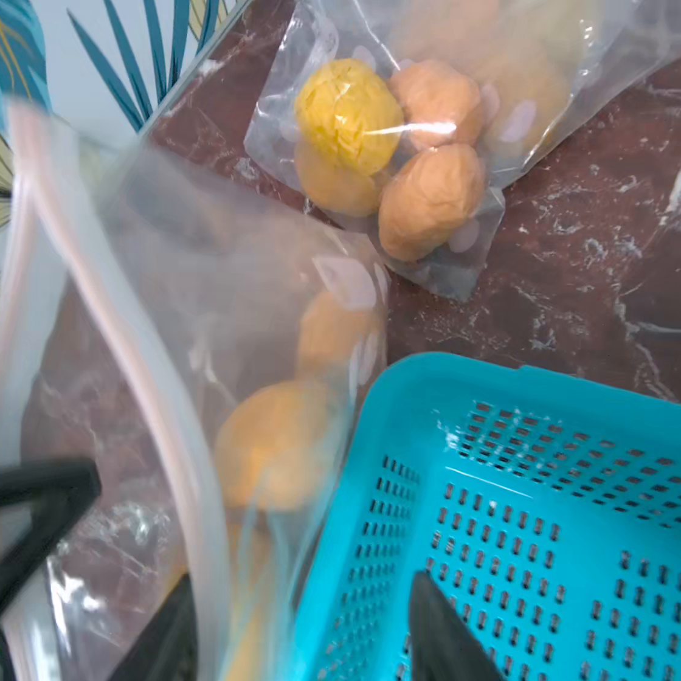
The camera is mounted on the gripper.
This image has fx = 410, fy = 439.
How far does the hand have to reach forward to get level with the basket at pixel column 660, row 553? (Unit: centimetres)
10.1 centimeters

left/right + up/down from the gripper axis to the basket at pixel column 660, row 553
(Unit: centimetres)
right: 20.1 centimeters and down: 10.7 centimeters

